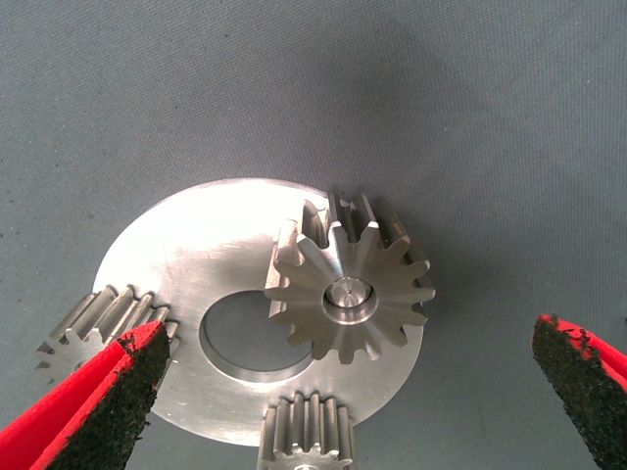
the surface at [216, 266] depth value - 14 centimetres.
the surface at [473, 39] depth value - 12 centimetres.
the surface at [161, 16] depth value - 11 centimetres.
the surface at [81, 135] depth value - 13 centimetres.
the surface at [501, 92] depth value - 13 centimetres.
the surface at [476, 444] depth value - 20 centimetres.
